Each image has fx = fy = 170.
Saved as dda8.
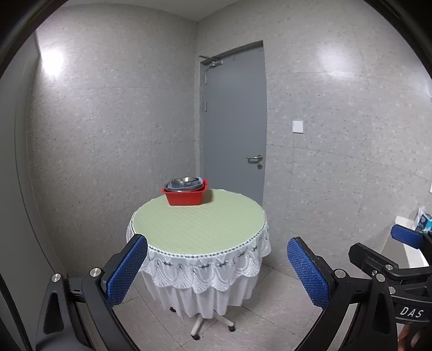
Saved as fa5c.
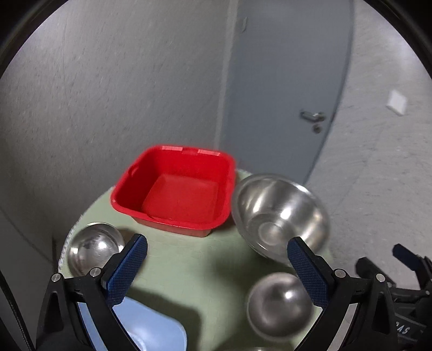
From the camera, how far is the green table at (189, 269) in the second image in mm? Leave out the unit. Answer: 353
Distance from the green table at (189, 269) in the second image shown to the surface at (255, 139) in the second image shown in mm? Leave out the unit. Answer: 1151
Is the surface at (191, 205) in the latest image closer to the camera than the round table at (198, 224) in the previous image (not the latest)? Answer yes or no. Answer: yes
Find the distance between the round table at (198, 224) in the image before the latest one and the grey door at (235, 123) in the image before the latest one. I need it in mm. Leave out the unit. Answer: 1252
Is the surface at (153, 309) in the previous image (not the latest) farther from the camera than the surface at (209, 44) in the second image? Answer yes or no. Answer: yes
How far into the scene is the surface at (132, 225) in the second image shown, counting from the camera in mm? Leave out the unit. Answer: 419
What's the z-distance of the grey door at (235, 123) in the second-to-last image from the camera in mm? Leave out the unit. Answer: 1647
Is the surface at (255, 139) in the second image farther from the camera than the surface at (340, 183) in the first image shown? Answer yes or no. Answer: yes
